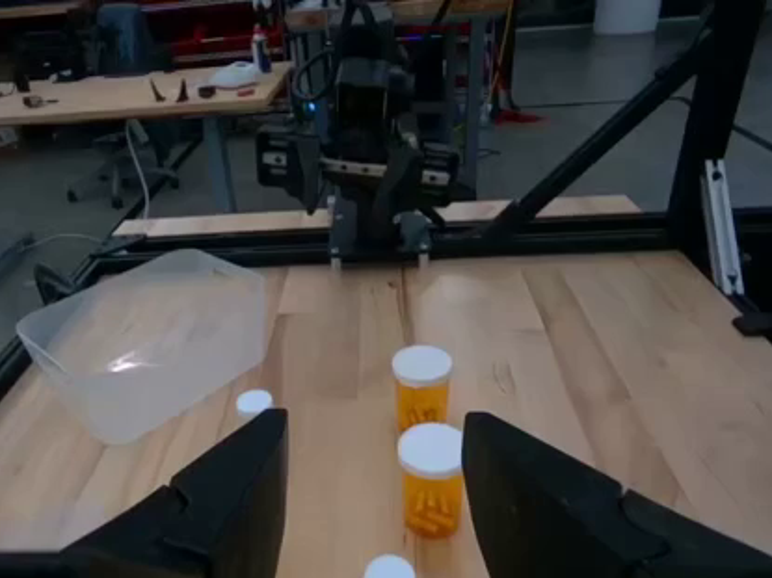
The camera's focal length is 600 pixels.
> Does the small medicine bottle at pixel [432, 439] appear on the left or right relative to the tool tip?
right
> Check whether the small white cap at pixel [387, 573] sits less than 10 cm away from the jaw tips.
nope
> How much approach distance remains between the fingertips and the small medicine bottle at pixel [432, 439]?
about 24.4 cm
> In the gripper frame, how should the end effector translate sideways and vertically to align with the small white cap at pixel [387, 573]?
right by 1.8 cm, down by 16.5 cm
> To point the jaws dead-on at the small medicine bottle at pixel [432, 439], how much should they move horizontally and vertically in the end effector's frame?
right by 5.3 cm, down by 13.5 cm
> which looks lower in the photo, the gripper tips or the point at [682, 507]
the point at [682, 507]
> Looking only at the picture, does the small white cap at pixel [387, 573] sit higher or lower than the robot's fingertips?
lower
